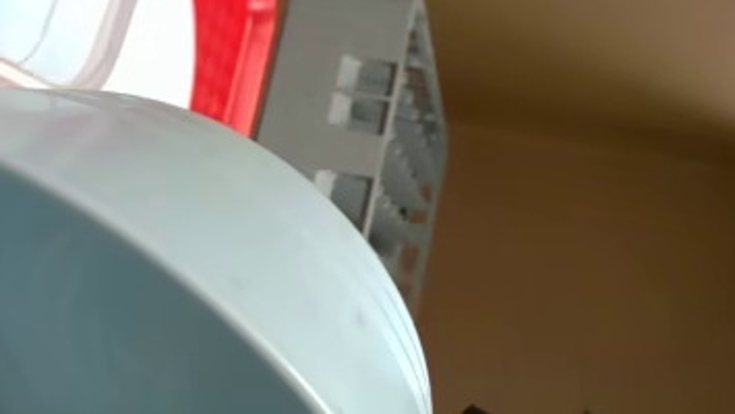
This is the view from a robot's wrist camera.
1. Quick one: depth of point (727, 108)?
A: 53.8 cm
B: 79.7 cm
B
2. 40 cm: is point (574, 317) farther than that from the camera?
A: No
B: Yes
B
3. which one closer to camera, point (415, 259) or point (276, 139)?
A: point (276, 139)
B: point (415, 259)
A
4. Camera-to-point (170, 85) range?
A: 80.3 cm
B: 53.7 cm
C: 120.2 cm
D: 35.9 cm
D
